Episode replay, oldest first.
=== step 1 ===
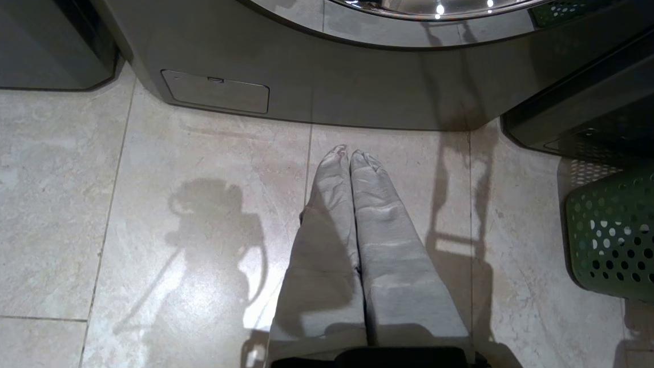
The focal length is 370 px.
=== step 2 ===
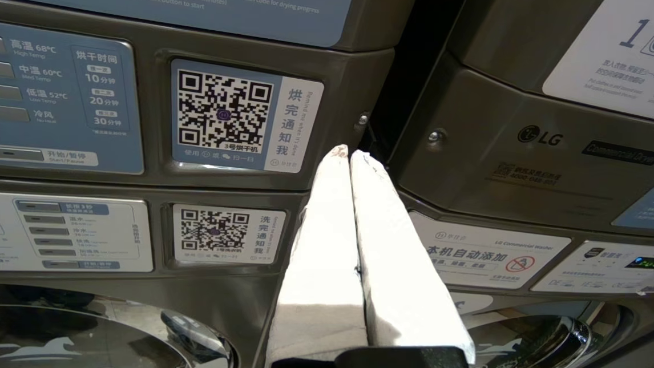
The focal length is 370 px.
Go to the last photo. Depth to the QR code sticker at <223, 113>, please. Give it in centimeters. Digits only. 26.1
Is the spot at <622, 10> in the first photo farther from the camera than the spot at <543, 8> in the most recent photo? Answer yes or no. yes
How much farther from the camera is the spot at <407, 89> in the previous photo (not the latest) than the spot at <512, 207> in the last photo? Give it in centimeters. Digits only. 20.7
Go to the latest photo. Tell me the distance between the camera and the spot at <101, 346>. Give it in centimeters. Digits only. 50.6
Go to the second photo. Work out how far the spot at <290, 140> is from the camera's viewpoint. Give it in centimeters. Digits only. 28.6
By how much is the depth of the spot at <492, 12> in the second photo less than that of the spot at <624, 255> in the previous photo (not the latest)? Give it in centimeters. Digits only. 37.9
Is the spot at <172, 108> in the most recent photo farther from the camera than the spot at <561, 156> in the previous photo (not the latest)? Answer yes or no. no
